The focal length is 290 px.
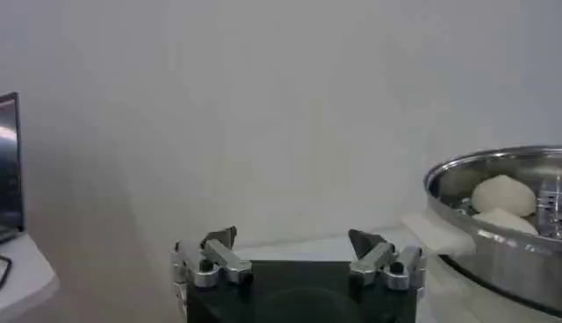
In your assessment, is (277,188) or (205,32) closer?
(205,32)

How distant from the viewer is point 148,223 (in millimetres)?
769

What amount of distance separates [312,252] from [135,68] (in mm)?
587

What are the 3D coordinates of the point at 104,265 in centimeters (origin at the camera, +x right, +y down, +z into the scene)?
(-50.0, 29.7, 82.5)

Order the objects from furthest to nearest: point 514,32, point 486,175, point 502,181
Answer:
point 514,32, point 486,175, point 502,181

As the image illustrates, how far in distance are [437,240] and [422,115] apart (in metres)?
0.388

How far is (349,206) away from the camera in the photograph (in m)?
0.693

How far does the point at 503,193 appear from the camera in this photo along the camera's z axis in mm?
400

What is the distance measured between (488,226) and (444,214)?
55 millimetres

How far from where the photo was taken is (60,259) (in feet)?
2.743

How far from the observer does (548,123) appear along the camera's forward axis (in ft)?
1.972

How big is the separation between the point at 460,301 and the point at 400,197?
1.139 ft

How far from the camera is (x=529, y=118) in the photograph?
1.980 ft

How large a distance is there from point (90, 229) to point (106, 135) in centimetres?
28.1

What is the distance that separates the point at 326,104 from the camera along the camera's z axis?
25.06 inches

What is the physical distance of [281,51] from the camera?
617mm

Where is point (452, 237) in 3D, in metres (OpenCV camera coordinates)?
(0.184, 0.080, 0.305)

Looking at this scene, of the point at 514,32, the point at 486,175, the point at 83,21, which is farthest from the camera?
the point at 83,21

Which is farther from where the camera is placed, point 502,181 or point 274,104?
point 274,104

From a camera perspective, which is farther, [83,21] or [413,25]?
[83,21]

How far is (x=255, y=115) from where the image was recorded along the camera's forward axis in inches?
25.98

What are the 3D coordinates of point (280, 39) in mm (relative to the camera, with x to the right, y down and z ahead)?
(3, -258, 611)

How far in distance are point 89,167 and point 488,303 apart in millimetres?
848
